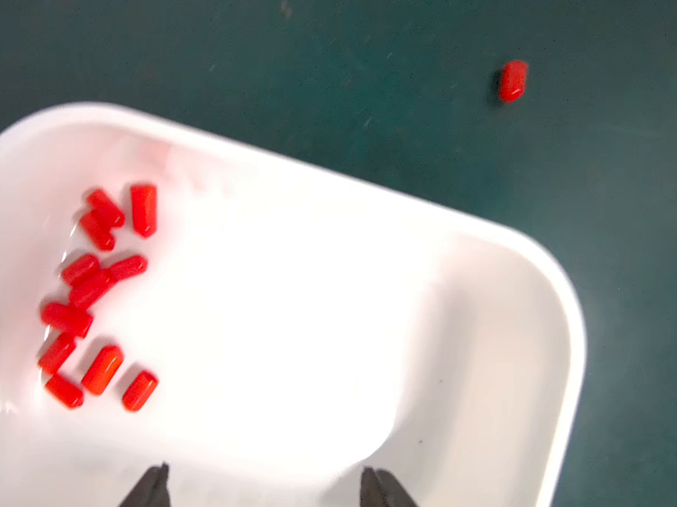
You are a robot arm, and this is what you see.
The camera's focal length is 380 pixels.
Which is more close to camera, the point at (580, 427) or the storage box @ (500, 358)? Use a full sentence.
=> Out of the point at (580, 427) and the storage box @ (500, 358), closest to the camera is the storage box @ (500, 358).
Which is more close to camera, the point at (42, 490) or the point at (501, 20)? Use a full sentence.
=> Out of the point at (42, 490) and the point at (501, 20), closest to the camera is the point at (42, 490).
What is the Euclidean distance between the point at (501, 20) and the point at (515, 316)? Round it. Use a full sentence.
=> A straight line from the point at (501, 20) to the point at (515, 316) would be 6 inches long.
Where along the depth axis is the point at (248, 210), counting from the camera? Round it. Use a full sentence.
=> The point at (248, 210) lies at roughly 8 inches from the camera.
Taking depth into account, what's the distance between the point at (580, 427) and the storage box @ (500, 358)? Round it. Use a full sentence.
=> The straight-line distance between the point at (580, 427) and the storage box @ (500, 358) is 4 inches.
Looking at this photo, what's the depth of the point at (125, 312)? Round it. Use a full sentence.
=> The range from the camera to the point at (125, 312) is 7 inches.
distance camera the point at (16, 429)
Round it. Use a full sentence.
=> From where the picture was taken, the point at (16, 429) is about 6 inches away.
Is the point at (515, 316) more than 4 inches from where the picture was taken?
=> yes
